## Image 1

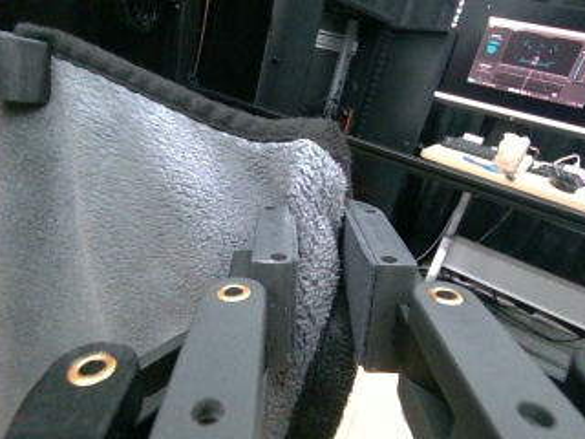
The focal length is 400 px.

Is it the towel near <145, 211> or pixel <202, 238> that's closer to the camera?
pixel <202, 238>
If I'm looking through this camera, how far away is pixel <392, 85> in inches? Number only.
66.7
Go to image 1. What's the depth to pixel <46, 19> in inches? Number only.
42.5
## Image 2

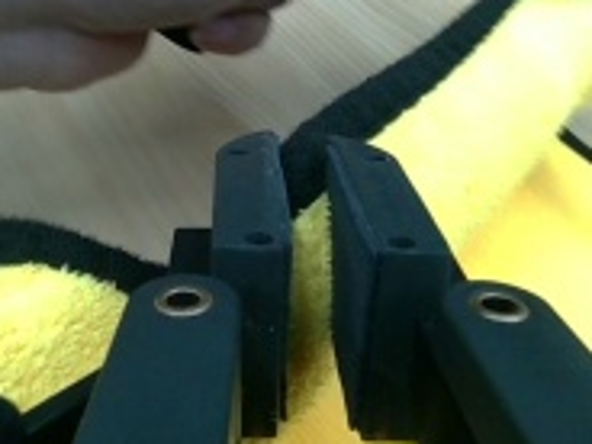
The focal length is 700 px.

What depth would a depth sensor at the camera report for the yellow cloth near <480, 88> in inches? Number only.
6.8
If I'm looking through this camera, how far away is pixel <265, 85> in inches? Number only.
11.5
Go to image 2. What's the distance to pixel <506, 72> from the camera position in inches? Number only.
7.0
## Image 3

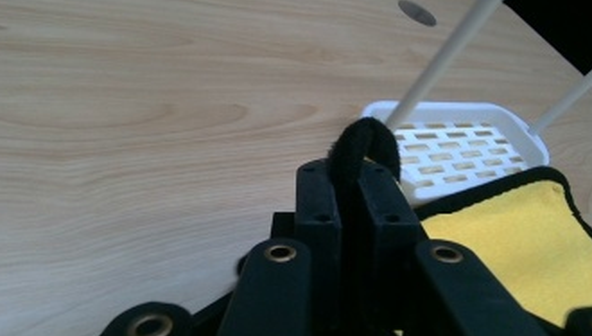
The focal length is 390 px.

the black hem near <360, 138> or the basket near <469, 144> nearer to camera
black hem
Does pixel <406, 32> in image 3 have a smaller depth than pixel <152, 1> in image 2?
no
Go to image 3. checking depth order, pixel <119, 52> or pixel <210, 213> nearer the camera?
pixel <210, 213>
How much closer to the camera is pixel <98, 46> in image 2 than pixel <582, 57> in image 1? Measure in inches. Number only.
43.3
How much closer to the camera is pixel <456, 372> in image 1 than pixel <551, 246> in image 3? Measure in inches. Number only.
7.4
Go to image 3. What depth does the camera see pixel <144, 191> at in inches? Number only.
6.9
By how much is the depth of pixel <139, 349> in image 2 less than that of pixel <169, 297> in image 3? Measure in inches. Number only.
3.4
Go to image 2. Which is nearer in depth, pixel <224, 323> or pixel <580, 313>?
pixel <224, 323>
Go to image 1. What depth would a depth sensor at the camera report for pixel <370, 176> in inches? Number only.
70.7
